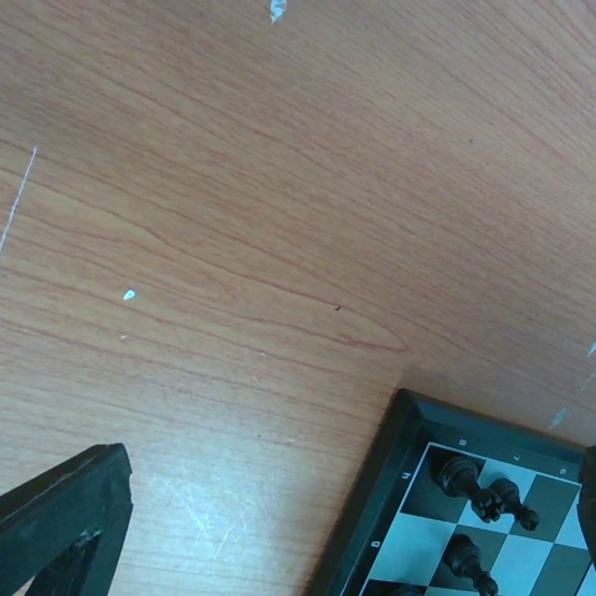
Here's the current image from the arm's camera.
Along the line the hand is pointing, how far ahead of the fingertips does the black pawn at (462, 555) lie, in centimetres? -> 7.4 cm
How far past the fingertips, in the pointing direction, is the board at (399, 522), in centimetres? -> 7.2 cm
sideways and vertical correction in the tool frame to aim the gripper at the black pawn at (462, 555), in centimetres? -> right by 4.8 cm / down by 12.0 cm
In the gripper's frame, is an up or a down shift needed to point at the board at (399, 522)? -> down
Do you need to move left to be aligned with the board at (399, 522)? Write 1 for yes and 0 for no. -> 0
